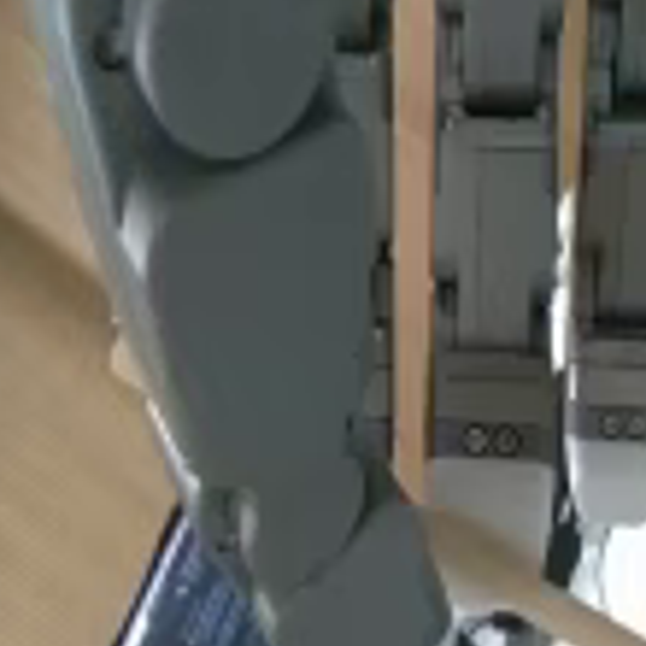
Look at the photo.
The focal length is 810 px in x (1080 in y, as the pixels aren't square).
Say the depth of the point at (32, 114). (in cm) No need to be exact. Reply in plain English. The estimated depth of the point at (32, 114) from the camera is 264 cm.
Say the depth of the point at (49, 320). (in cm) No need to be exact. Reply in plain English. The estimated depth of the point at (49, 320) from the camera is 271 cm.
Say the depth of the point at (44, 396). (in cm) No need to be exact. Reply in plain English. The estimated depth of the point at (44, 396) from the camera is 267 cm.
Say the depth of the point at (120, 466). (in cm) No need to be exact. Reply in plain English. The estimated depth of the point at (120, 466) from the camera is 264 cm.
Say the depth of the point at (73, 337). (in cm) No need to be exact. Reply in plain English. The estimated depth of the point at (73, 337) from the camera is 270 cm.
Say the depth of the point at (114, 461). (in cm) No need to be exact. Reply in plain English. The estimated depth of the point at (114, 461) from the camera is 264 cm.
